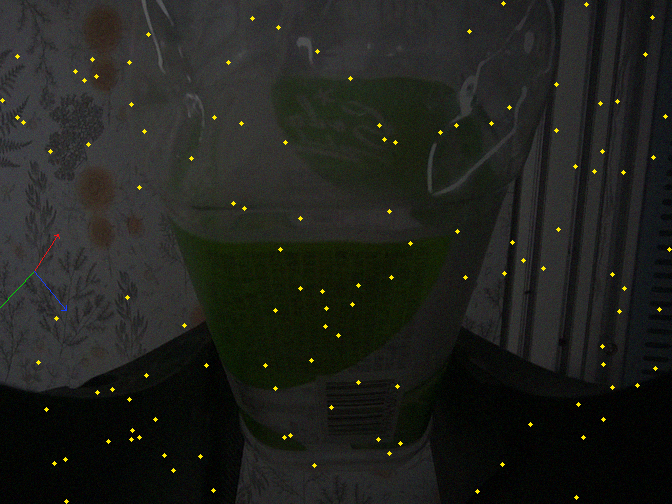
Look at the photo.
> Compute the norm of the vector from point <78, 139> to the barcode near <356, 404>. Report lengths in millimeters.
around 417 millimetres
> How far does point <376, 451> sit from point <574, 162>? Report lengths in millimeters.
around 301 millimetres
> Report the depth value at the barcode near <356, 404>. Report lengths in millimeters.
around 89 millimetres
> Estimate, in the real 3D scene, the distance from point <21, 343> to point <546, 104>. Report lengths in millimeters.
around 544 millimetres
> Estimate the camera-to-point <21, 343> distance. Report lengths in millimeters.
around 425 millimetres
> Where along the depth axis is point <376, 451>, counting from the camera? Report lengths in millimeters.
around 106 millimetres
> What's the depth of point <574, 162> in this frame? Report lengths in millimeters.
around 317 millimetres
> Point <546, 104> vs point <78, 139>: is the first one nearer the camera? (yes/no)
yes
